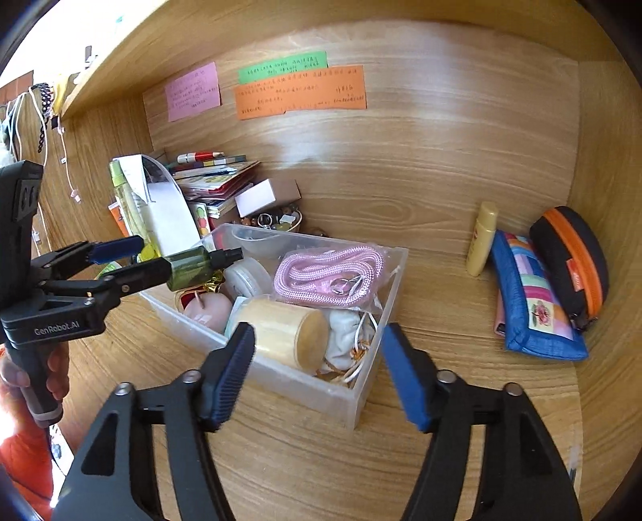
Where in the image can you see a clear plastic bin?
(361,393)

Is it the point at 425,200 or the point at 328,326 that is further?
the point at 425,200

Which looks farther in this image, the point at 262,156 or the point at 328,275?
the point at 262,156

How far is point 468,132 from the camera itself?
24.2 cm

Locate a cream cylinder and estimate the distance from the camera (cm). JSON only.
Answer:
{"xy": [289, 332], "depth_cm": 17.6}

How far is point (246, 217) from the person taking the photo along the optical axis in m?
0.363

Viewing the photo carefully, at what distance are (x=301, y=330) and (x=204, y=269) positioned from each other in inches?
5.67

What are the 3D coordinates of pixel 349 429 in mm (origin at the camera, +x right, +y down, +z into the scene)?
(27, 137, 175)

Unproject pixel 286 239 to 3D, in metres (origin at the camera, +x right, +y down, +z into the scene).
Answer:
(-0.037, -0.033, 0.303)

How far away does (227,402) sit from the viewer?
69mm

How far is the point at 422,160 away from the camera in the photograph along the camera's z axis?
29.2cm

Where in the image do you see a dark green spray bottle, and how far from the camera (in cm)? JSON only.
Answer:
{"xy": [192, 264], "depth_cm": 24.8}

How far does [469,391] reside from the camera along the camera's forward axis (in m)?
0.063

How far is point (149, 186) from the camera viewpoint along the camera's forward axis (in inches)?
13.10

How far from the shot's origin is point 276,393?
20.9cm

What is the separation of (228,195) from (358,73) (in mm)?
251

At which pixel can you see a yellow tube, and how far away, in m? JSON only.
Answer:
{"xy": [481, 240], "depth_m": 0.271}

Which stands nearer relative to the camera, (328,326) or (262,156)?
(328,326)

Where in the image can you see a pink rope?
(329, 270)

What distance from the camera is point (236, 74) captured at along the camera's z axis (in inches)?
11.46

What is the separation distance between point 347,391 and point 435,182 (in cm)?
29.4

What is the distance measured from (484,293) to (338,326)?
221mm
